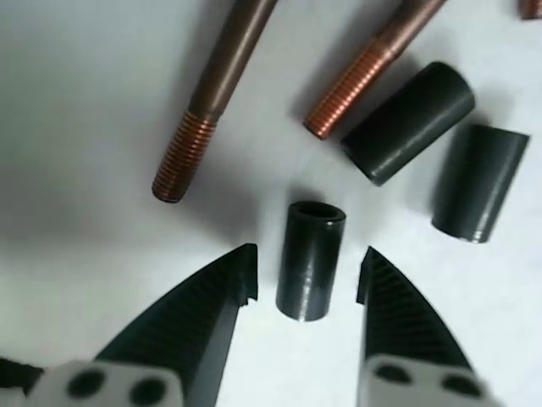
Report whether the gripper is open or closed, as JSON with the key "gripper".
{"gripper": "open"}
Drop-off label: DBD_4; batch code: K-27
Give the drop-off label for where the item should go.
DBD_4
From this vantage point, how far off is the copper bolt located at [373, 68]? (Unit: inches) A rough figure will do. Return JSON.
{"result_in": 4}
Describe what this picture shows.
A black gripper is positioned around a short black tube on a pale surface, with more black tubes and copper-coloured threaded rods lying nearby.
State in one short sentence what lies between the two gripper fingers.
A short black tube lies between the gripper fingers.
